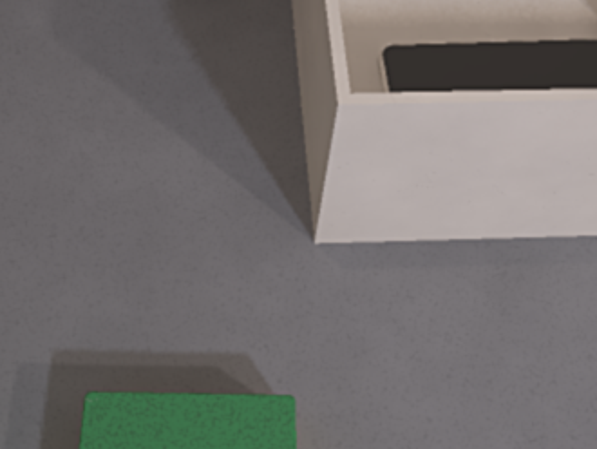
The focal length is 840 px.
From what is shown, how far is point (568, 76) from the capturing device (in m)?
0.540

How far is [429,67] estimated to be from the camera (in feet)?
1.761

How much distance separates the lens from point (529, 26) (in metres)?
0.573

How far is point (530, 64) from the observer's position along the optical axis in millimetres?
544

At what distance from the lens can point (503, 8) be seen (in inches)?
22.85

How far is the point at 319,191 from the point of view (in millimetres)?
450

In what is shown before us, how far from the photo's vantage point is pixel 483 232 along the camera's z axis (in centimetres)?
48.1

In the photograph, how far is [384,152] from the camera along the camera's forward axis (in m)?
0.408
